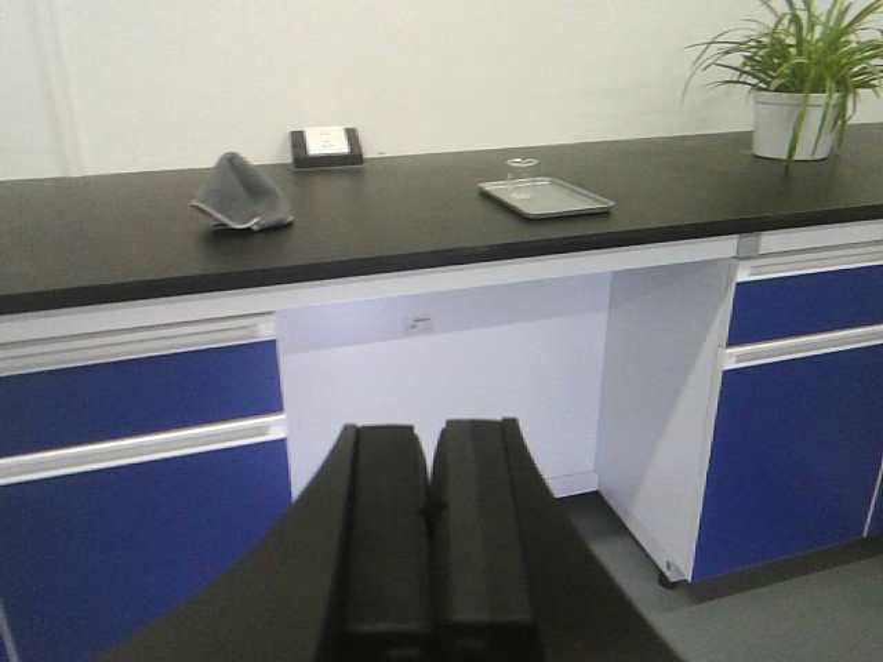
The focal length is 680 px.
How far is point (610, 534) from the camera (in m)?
1.469
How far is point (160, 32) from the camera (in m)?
1.366
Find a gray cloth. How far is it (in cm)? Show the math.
Position in the image: (237, 196)
Edge pixels: (210, 174), (266, 226)
Apparent size = √((266 - 210)² + (226 - 174)²) = 76 px
Real size ≈ 11.5 cm
Depth = focal length × real size / apparent size = 680 × 11.5 / 76 = 102.9 cm
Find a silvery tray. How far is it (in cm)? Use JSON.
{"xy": [541, 196], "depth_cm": 111.4}
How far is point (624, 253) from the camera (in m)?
0.976
